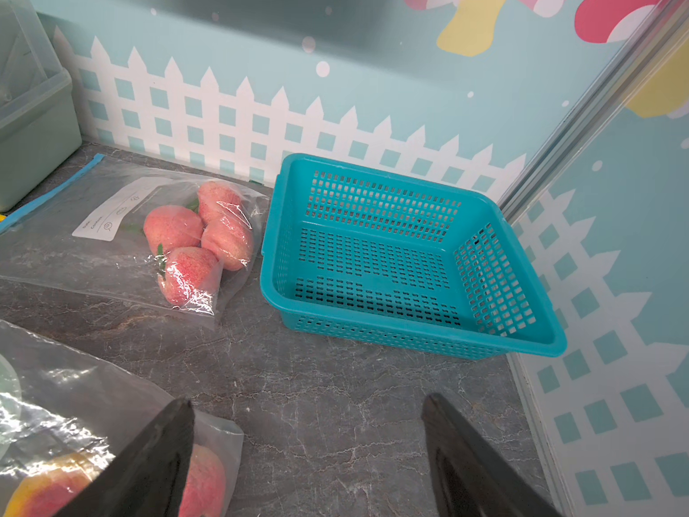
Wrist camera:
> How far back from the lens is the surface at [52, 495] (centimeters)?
21.1 centimeters, roughly.
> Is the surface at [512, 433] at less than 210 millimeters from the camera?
no
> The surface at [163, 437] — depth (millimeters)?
Around 73 millimeters.
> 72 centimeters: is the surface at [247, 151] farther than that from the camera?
no
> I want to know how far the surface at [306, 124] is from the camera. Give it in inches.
Close to 20.7 inches.
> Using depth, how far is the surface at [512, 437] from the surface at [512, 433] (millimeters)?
Roughly 5 millimeters in a straight line.
